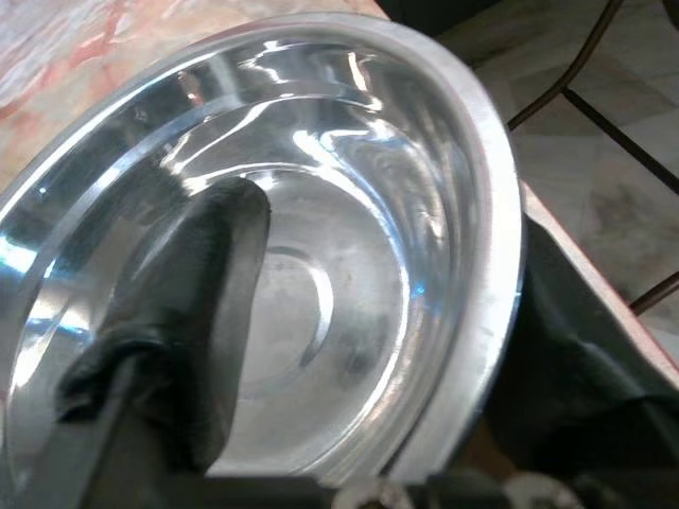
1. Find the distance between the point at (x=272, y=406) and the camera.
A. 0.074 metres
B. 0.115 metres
B.
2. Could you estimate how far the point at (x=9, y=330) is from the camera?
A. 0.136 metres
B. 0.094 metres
A.
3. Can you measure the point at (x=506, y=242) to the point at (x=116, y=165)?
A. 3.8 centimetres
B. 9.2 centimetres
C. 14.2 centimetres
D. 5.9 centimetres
C.
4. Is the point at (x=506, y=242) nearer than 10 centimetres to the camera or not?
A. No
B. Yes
B.
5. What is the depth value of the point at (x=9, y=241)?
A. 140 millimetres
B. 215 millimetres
A.
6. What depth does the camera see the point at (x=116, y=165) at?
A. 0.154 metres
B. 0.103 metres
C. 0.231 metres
A.
